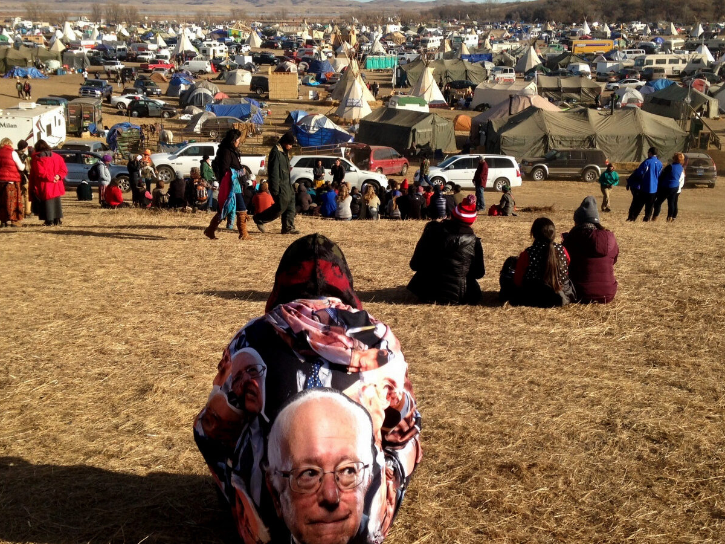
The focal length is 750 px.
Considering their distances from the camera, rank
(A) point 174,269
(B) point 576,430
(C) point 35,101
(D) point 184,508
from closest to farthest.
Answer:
(D) point 184,508 < (B) point 576,430 < (A) point 174,269 < (C) point 35,101

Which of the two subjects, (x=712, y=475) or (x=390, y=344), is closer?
(x=390, y=344)

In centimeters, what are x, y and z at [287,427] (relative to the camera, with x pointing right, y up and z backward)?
(-25, -51, -248)

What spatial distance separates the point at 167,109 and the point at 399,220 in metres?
33.8

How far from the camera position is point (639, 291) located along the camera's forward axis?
784 cm

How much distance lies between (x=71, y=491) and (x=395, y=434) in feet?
6.42

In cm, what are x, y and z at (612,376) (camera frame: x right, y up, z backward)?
(183, -76, -551)

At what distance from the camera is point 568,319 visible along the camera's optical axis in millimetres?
6856

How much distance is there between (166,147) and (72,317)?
26302 mm

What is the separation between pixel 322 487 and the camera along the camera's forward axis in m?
2.46

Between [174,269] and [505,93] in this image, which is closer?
[174,269]

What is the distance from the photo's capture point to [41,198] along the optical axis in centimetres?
1179

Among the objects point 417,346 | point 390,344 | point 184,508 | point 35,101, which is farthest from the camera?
point 35,101

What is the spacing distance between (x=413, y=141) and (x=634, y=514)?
3116 cm

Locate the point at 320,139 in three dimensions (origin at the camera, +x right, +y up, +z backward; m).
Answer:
(-1.94, 6.11, -34.75)

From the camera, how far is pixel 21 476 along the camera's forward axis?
13.1 feet

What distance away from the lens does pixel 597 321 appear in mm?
6778

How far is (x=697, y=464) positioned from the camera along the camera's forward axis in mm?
4181

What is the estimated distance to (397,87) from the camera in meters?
67.0

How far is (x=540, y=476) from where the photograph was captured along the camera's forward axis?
4088 millimetres

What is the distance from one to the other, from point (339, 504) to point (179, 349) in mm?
3764

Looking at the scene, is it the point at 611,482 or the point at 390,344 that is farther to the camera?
the point at 611,482

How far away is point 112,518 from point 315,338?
5.63ft
